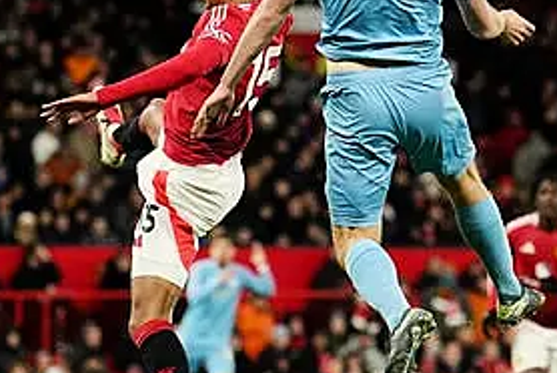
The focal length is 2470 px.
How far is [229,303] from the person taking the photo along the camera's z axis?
26.2 m

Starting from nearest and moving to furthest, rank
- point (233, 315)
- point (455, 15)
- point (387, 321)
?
point (387, 321)
point (233, 315)
point (455, 15)

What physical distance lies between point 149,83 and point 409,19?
1.36 metres

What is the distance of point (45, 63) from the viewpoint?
105 feet

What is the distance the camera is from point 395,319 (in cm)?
1169

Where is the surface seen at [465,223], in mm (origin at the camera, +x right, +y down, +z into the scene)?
(957, 189, 12641)

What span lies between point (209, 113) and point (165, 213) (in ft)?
3.60

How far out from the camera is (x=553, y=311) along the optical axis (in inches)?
849

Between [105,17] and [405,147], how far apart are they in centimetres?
2228

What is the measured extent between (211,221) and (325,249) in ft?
58.4

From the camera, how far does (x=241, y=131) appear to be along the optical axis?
43.3 feet

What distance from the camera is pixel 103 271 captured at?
96.8 feet

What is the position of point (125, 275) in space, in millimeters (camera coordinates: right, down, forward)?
(-1823, 1060, 29402)

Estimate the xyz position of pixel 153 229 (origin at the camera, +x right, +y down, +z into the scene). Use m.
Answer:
(-0.66, 0.23, 13.07)

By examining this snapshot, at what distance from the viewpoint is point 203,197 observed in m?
13.1

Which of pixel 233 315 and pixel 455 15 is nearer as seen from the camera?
pixel 233 315

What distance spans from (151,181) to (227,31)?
93 centimetres

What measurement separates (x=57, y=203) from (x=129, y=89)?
57.9 feet

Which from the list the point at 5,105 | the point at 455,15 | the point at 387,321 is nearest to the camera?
the point at 387,321

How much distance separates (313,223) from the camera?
103ft

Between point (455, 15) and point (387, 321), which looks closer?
point (387, 321)

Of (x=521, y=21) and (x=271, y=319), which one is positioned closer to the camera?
(x=521, y=21)

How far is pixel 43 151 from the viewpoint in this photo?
100 ft
